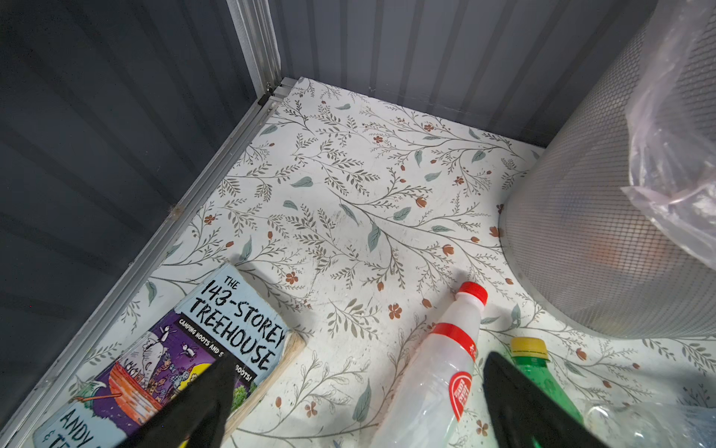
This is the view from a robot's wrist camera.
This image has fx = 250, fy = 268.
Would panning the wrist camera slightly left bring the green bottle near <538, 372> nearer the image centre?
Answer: no
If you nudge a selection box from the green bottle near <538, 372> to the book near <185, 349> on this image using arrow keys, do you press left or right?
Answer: left
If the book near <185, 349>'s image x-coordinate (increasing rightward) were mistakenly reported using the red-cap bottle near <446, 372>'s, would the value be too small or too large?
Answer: too large
